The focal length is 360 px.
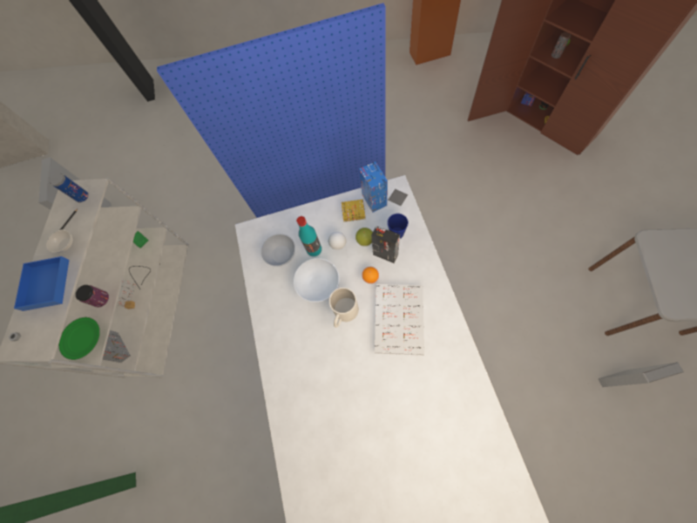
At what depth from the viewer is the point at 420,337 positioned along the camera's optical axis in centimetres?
117.0

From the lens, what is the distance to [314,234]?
4.005ft

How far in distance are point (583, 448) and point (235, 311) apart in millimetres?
2030

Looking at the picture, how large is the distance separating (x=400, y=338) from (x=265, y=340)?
0.462m

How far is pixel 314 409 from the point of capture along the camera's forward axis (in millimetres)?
1144

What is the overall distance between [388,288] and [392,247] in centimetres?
14.9

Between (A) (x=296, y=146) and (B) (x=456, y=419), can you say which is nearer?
(B) (x=456, y=419)

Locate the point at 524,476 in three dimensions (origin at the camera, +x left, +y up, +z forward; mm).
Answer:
(-500, -612, 1024)

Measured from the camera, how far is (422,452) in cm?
107.0

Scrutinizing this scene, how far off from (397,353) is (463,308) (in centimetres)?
107.8

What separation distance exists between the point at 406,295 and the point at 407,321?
8.7 centimetres

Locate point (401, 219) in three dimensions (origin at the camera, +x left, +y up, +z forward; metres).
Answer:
(-0.191, 0.153, 1.302)

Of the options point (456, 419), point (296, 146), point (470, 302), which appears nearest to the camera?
point (456, 419)

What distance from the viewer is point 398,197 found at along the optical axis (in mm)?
1402

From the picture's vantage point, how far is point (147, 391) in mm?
2110

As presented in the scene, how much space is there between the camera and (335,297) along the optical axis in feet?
3.995

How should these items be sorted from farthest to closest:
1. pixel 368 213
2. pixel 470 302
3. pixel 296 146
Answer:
pixel 470 302
pixel 296 146
pixel 368 213

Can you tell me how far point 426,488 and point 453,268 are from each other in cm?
139.7

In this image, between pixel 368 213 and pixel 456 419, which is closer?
pixel 456 419

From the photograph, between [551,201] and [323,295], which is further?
[551,201]

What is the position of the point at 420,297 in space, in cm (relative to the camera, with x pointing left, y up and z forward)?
(-24.4, -12.3, 121.9)

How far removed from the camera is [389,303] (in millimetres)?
1222

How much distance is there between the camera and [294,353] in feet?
3.988
